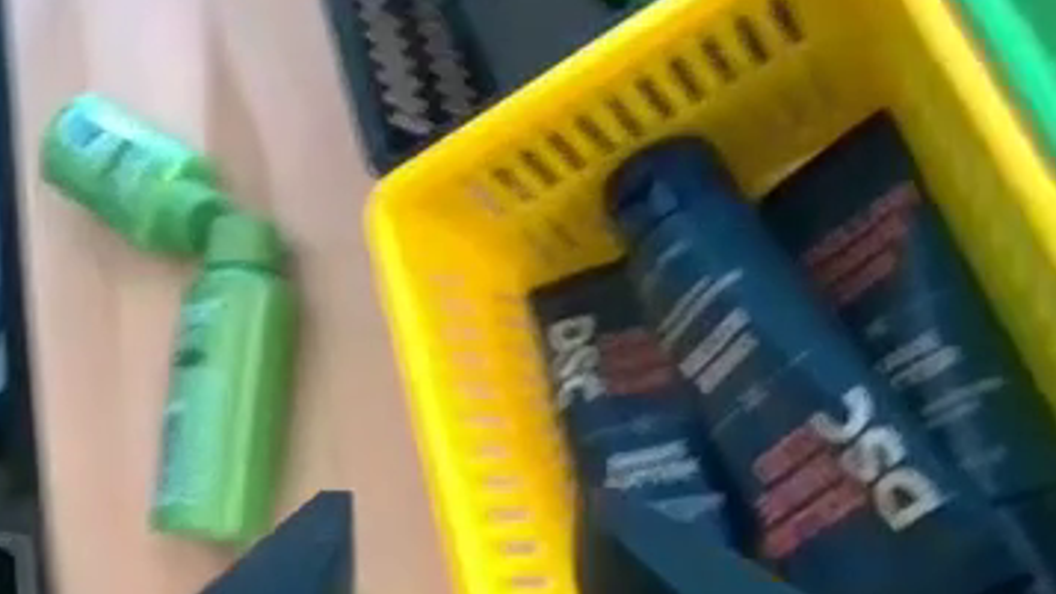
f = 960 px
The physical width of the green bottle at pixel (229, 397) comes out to 3.5 cm.
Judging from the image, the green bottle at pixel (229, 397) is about 9.8 cm long.
